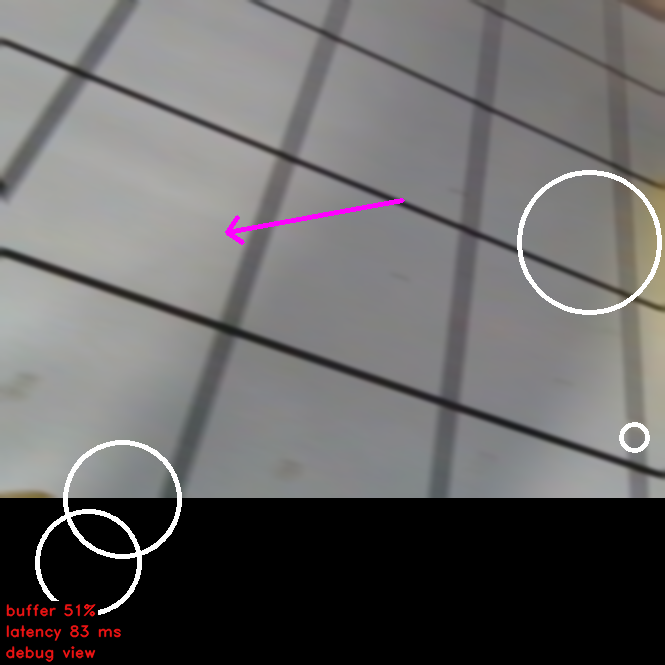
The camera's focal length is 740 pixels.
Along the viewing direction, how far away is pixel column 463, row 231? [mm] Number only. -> 377
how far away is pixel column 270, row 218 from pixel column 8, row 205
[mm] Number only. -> 105
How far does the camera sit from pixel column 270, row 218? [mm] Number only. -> 341
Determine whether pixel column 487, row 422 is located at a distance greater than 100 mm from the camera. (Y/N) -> Y
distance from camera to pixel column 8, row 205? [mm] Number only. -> 302
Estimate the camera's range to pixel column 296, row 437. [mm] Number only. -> 287
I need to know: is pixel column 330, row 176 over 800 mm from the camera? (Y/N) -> N
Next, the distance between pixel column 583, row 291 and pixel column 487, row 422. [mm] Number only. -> 106
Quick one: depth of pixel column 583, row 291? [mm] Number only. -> 382
